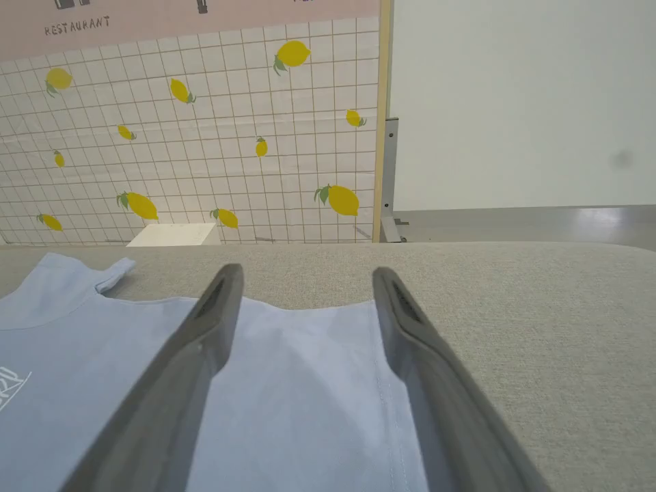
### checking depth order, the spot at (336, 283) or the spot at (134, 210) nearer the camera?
The spot at (336, 283).

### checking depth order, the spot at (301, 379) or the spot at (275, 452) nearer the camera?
The spot at (275, 452).

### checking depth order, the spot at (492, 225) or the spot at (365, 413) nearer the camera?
The spot at (365, 413).

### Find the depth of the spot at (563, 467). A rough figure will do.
20 centimetres.

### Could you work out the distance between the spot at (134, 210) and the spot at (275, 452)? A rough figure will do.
96 centimetres.

